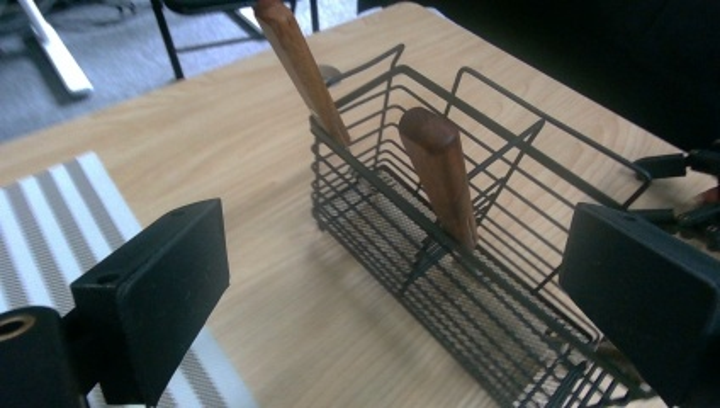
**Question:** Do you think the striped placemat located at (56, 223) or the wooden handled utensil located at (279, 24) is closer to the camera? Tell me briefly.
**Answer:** Going with the wooden handled utensil.

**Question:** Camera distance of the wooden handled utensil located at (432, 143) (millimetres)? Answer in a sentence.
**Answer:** The wooden handled utensil located at (432, 143) sits about 97 mm away.

